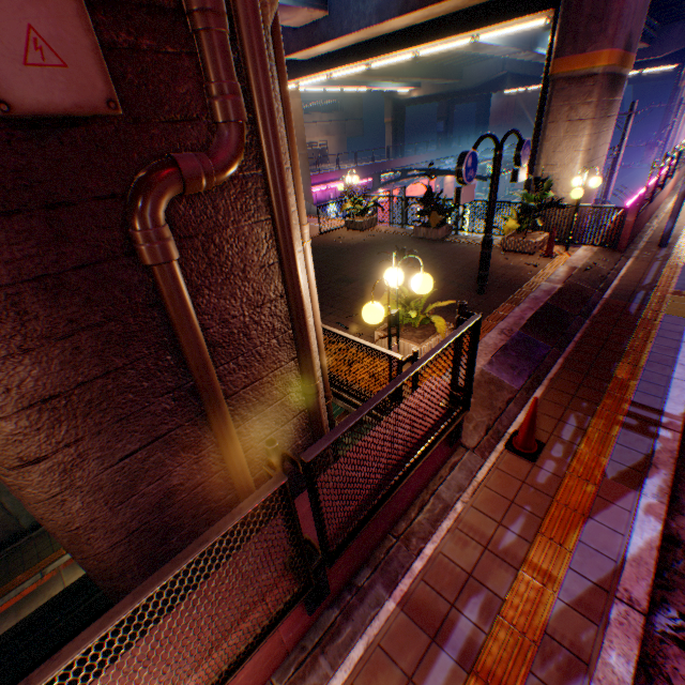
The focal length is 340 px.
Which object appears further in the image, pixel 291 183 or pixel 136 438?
pixel 291 183

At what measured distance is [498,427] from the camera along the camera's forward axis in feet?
16.2

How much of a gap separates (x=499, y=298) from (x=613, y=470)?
4.76 metres

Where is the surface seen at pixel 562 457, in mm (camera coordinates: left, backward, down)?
(-2857, -4449, 1495)

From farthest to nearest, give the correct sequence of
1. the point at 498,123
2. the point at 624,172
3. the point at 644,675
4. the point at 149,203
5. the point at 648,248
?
the point at 624,172 > the point at 498,123 > the point at 648,248 > the point at 644,675 > the point at 149,203

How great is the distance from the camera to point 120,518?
3.07 metres

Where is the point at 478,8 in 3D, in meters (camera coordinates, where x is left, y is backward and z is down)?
(-4.41, -11.06, -10.80)

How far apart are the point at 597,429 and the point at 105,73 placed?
6.31m

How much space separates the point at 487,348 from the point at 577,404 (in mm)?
1638

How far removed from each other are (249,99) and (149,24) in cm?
69

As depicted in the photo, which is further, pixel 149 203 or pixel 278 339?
pixel 278 339

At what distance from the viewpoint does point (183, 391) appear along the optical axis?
123 inches

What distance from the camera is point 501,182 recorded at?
49719mm

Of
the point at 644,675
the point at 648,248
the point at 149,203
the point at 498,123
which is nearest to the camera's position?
the point at 149,203

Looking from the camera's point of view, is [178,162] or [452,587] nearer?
[178,162]

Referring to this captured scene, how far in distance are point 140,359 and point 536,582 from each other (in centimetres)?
414

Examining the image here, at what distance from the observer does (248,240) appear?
3139 mm

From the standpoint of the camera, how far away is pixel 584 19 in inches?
352

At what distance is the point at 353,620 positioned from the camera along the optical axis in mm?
3133

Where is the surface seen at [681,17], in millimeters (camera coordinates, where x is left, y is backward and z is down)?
(-25994, -26281, -24926)

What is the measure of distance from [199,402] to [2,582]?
1204 centimetres

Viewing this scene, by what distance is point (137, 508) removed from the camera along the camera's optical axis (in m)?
3.16

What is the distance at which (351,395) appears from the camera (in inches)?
220
